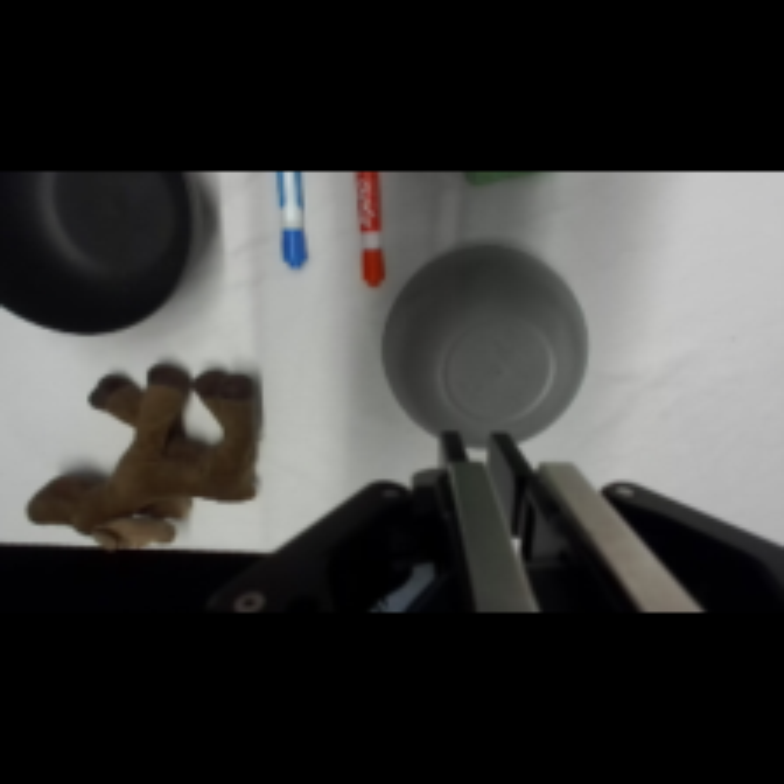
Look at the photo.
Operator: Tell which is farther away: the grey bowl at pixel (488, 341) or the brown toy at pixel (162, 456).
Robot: the brown toy
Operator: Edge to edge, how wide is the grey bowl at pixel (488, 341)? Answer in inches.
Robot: 6.2 in
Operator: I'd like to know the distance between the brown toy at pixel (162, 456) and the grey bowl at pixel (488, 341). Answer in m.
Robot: 0.289 m
